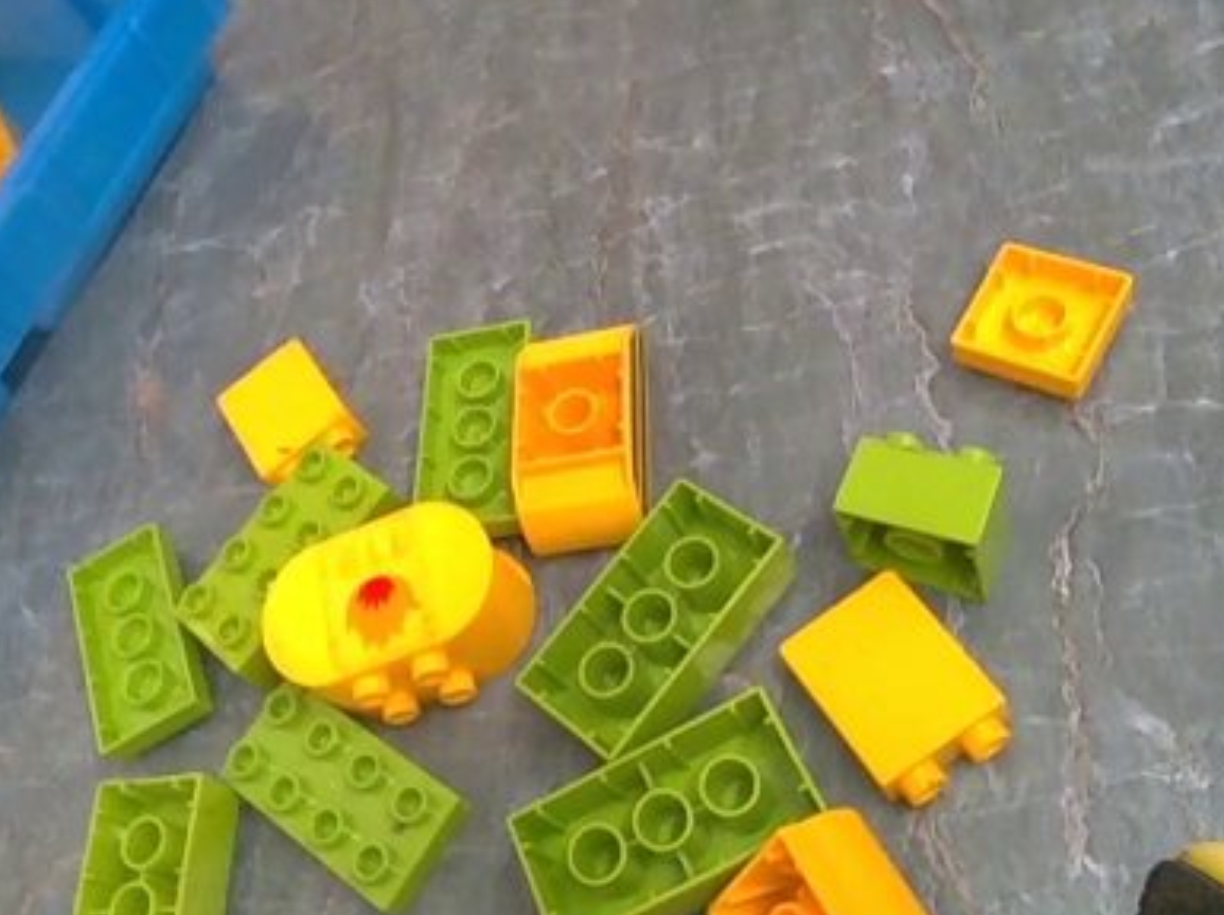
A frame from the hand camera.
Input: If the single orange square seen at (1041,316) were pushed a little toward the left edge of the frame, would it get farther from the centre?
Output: no
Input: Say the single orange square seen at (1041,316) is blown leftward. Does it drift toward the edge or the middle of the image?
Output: the middle
